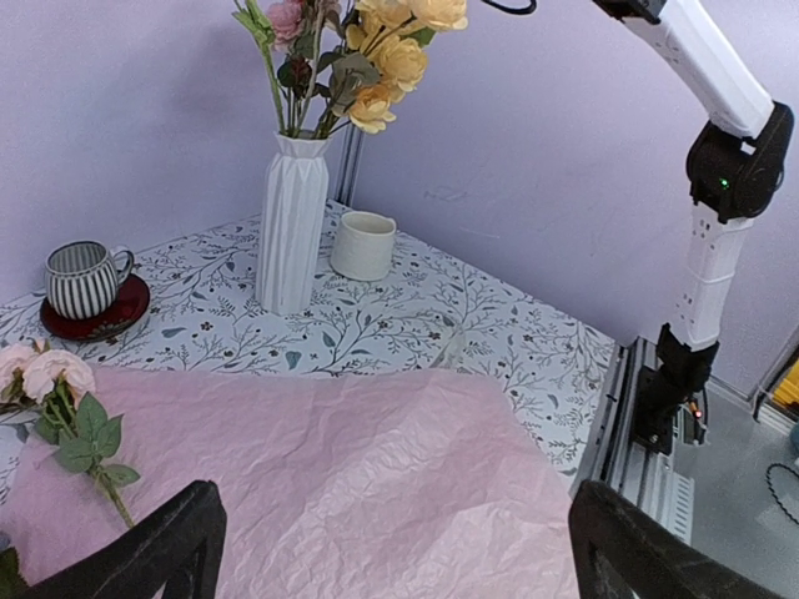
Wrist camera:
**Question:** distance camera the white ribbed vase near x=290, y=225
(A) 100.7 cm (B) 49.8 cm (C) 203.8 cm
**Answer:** (B)

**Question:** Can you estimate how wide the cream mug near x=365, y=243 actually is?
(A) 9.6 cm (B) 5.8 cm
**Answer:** (A)

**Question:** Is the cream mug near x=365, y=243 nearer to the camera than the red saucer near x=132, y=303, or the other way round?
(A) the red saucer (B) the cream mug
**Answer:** (A)

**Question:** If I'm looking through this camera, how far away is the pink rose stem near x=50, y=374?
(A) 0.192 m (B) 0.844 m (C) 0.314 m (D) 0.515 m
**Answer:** (C)

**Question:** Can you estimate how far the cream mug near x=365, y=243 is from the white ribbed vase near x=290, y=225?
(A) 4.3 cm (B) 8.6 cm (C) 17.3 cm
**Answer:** (C)

